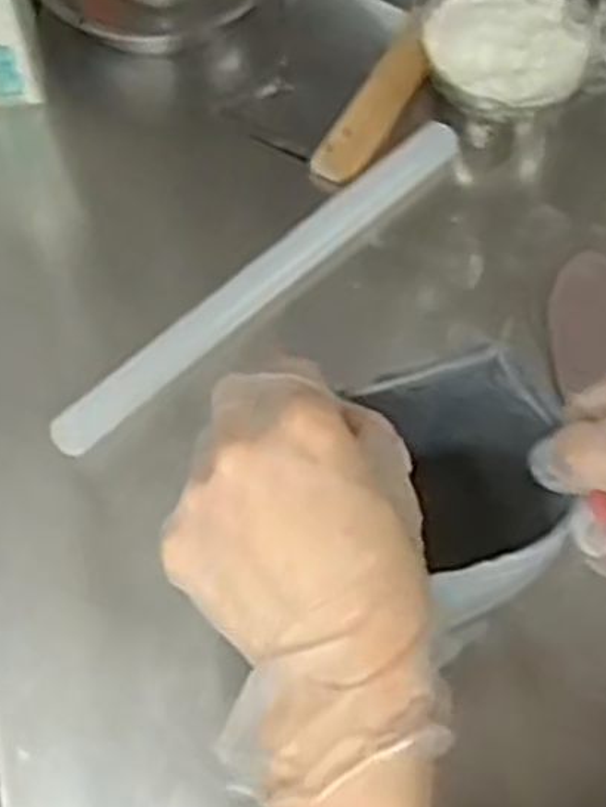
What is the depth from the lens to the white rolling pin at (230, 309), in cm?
69.8
